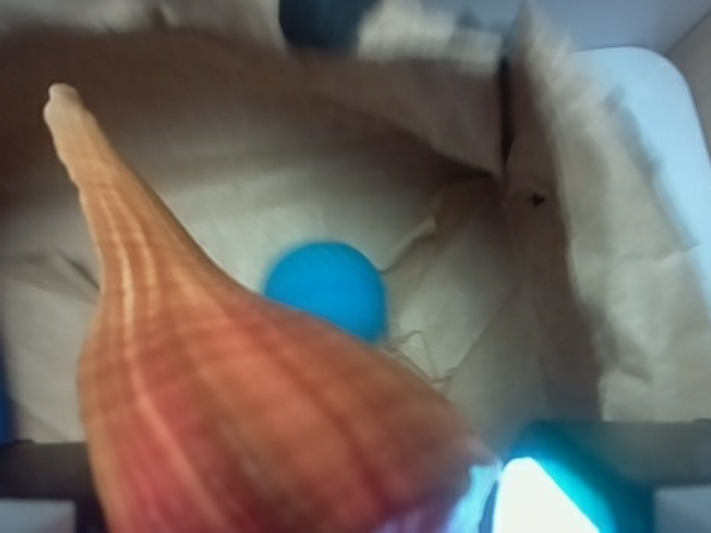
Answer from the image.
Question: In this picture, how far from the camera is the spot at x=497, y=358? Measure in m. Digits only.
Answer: 0.181

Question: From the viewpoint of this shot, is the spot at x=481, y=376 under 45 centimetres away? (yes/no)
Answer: yes

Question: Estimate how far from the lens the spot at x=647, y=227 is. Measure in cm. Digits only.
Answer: 8.4

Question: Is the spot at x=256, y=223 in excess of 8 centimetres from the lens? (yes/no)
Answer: yes

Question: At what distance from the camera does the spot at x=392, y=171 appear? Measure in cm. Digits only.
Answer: 18.9

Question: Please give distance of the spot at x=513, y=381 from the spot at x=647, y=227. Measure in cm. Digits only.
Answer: 10.7

